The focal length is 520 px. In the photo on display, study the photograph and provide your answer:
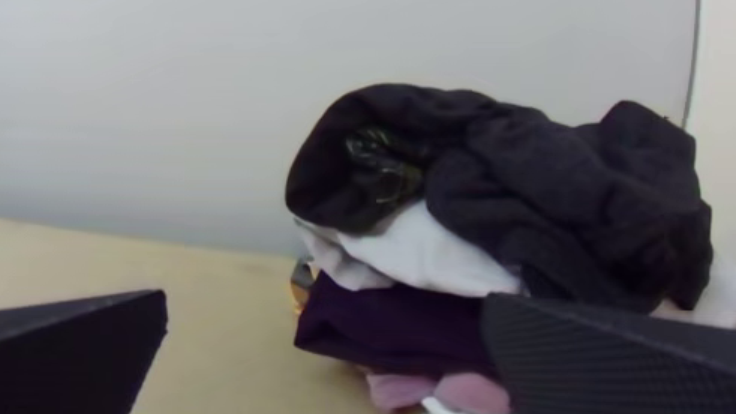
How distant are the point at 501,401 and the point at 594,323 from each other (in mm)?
210

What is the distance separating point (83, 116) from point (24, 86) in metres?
0.09

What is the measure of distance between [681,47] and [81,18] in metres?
0.81

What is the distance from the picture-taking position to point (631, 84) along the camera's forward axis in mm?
632

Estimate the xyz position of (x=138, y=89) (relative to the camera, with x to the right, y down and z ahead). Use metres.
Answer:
(-0.263, -0.134, 0.541)

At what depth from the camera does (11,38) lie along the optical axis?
496mm

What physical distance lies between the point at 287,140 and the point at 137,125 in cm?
17.9

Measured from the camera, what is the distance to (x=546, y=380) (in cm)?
8.3

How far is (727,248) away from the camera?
2.382 feet

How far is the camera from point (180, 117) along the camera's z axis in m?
0.56

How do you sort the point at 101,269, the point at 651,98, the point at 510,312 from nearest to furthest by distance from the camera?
the point at 510,312, the point at 101,269, the point at 651,98

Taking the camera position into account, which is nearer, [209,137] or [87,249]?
[87,249]

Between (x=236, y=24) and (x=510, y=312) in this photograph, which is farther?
(x=236, y=24)

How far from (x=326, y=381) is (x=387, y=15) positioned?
0.41 m

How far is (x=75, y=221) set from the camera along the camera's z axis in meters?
0.57

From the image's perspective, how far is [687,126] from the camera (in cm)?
65.7

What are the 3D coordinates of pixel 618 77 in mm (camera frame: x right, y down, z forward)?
(343, -170, 627)

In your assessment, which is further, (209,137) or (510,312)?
(209,137)

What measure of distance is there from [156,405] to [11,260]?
10.76 inches

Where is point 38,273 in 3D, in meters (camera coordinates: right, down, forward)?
(-0.311, 0.069, 0.416)

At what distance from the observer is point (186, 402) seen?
300 mm

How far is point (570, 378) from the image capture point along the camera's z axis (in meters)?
0.08

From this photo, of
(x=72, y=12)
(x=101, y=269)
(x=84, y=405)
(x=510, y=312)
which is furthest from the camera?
(x=72, y=12)
